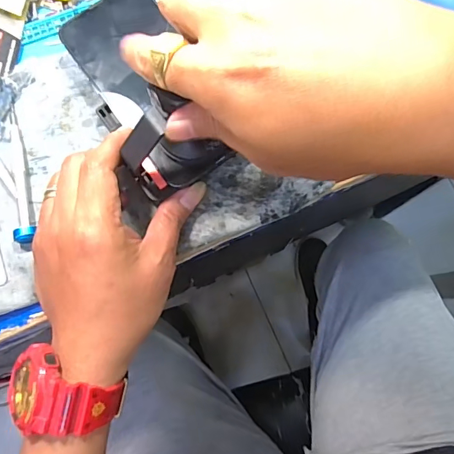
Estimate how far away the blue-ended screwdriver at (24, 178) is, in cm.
31.9
